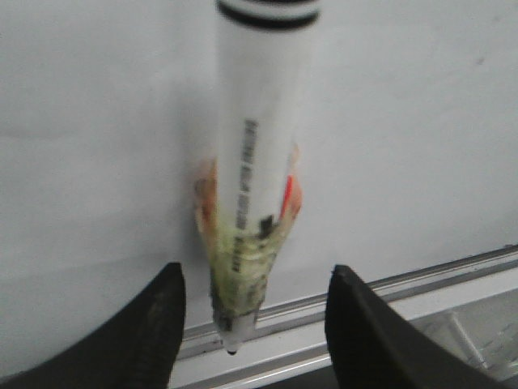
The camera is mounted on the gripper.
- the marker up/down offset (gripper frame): Up: 0.039 m
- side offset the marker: Left: 0.002 m
